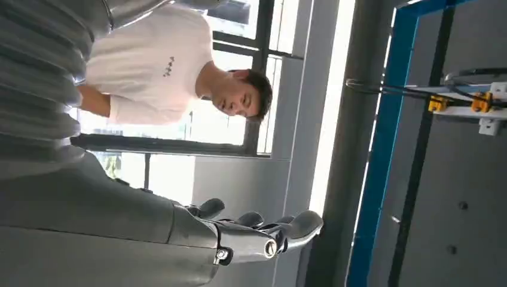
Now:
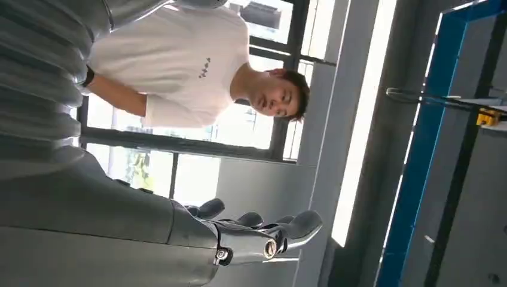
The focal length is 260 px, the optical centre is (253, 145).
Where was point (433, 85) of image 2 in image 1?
[392, 75]
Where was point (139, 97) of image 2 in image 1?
[102, 97]
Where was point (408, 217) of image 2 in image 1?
[375, 201]
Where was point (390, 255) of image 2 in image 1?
[360, 238]
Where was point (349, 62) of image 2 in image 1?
[316, 56]
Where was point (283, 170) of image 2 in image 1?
[257, 164]
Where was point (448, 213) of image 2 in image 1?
[410, 195]
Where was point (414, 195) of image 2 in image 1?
[379, 180]
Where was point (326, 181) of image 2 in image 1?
[300, 173]
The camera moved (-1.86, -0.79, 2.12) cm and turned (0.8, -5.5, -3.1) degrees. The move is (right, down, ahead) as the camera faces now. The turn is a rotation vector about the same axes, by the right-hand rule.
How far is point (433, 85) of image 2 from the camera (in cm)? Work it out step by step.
Same point in image 1: (392, 75)
Lens distortion: small
Corrected for the turn = (392, 75) rotated by (-0.8, 5.5, 3.1) degrees = (429, 84)
Shift in x = 429 - 433 = -4 px, too small to triangulate
Estimated depth ~ 157.4 cm
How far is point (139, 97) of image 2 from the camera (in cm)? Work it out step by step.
Same point in image 1: (102, 97)
Lens distortion: small
Corrected for the turn = (102, 97) rotated by (-0.8, 5.5, 3.1) degrees = (137, 96)
Shift in x = 137 - 139 = -2 px, too small to triangulate
Estimated depth ~ 98.7 cm
